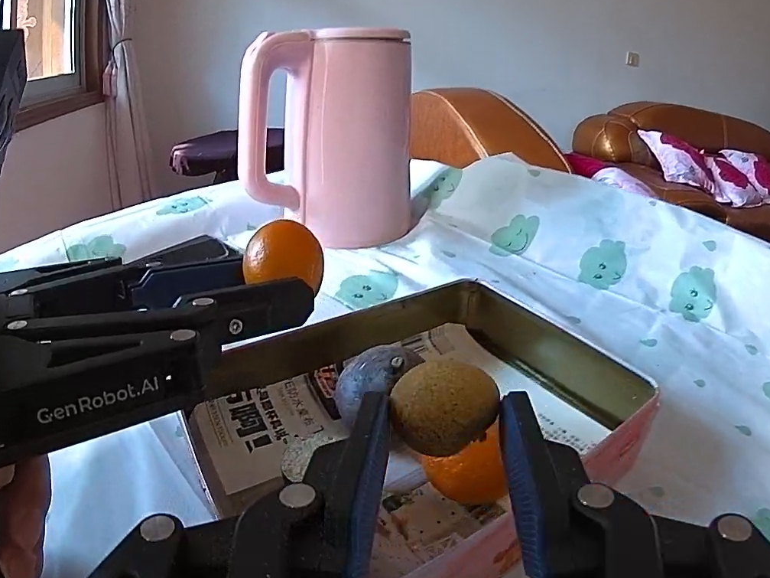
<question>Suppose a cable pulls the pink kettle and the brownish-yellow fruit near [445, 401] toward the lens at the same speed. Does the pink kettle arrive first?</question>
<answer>no</answer>
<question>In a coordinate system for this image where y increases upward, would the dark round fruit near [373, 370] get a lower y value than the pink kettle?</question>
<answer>yes</answer>
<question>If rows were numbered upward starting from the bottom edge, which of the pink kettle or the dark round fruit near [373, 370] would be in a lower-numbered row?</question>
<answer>the dark round fruit</answer>
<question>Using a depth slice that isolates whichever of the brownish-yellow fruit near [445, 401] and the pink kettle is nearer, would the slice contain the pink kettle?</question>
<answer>no</answer>
